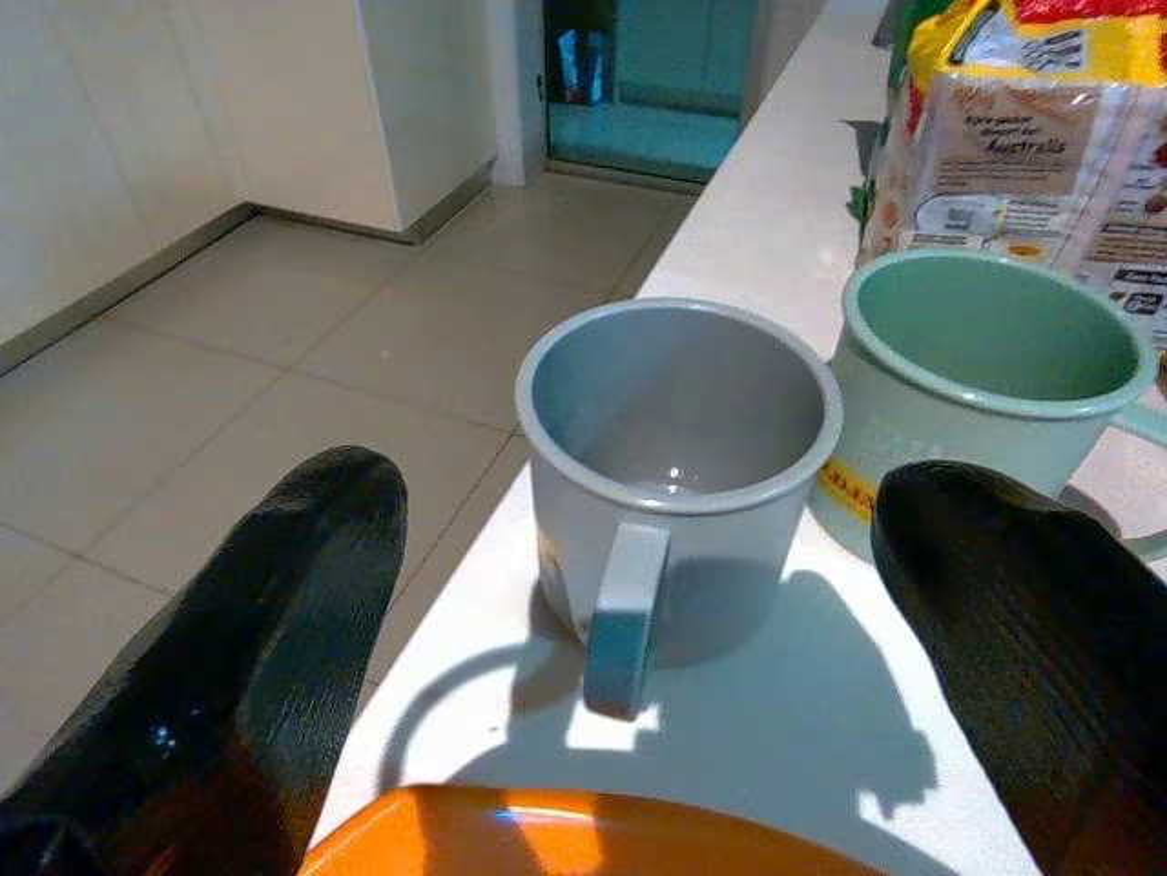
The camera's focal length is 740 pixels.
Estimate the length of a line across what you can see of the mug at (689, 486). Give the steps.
Physical span ≈ 9.6 cm
Opposite edges: (664, 300), (709, 635)
Span in the image = √((709 − 664)² + (635 − 300)²) = 338 px
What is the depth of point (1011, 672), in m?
0.074
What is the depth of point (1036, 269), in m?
0.230
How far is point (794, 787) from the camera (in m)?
0.194
